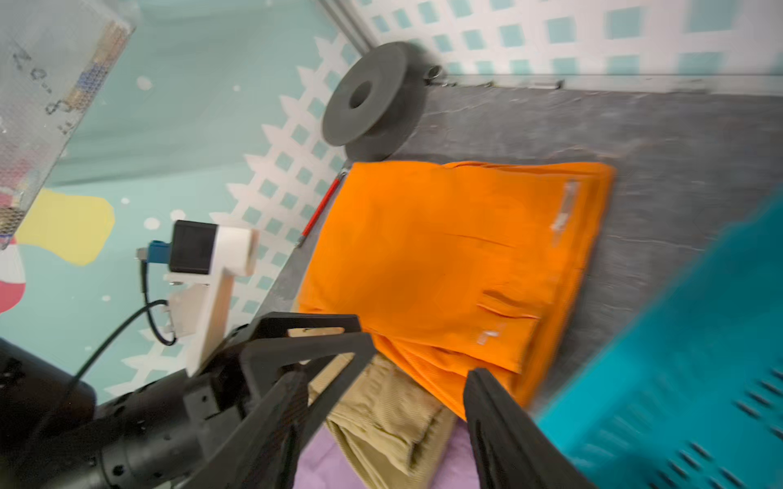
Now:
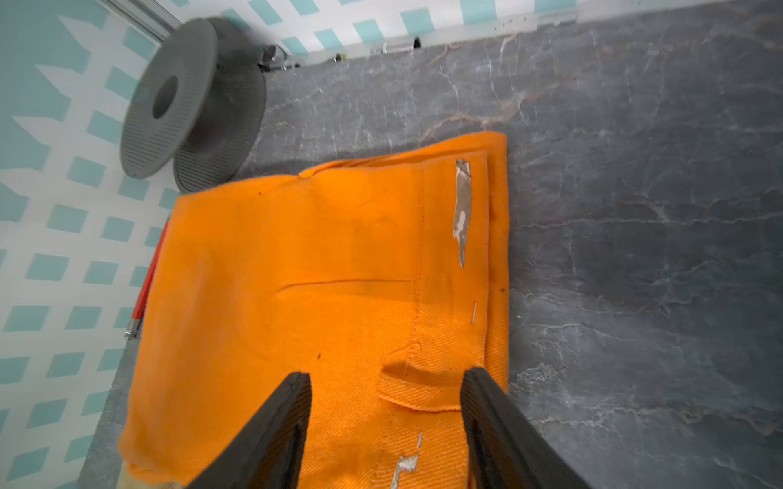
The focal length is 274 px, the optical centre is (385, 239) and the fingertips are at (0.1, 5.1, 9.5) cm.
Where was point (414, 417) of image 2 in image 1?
[498, 317]
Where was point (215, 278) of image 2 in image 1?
[375, 219]
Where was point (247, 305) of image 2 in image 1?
[395, 239]
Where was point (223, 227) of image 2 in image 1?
[383, 189]
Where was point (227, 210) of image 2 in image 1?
[389, 179]
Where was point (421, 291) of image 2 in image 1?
[519, 255]
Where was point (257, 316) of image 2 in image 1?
[401, 246]
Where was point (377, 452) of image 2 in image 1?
[472, 326]
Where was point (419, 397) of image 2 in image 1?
[504, 309]
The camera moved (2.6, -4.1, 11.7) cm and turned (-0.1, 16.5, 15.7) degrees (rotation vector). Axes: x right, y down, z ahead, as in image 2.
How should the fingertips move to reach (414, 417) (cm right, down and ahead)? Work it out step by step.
Match in image 1: (498, 317)
Lens distortion: small
Without the rotation = (498, 317) rotated by (0.1, -16.5, -15.7) degrees = (429, 290)
Disparity in y = 290 - 417 = -127 px
Pixels from centre = 290 - 239 = 51 px
Depth = (focal length * move down - pixels from centre * move ahead) / disparity = (274 * (-4.1) - 51 * 11.7) / (-127) = (-1123.4 - 596.7) / (-127) = -1720.1 / (-127) = 13.5 cm
Right of the camera: about 1.4 cm
Down from the camera: about 8.2 cm
Offset = (right, down, depth) - fingertips = (1.4, 8.2, 13.5) - (0.1, 5.1, 9.5) = (1.3, 3.1, 4.0) cm
Would the fingertips close on that exact spot? no
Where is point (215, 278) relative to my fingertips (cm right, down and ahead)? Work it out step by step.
Match in image 1: (375, 219)
Lens distortion: small
Without the rotation = (375, 219) rotated by (0.1, -16.5, -15.7) degrees = (288, 232)
Disparity in x = 288 - 215 = 73 px
Pixels from centre = 288 - 385 = -97 px
Depth = (focal length * move right - pixels from centre * move ahead) / disparity = (274 * 2.6 - (-97) * 11.7) / 73 = (712.4 - (-1134.9)) / 73 = 1847.3 / 73 = 25.3 cm
Right of the camera: about -15.8 cm
Down from the camera: about 3.3 cm
Offset = (right, down, depth) - fingertips = (-15.8, 3.3, 25.3) - (0.1, 5.1, 9.5) = (-15.9, -1.8, 15.8) cm
Would the fingertips close on that exact spot? no
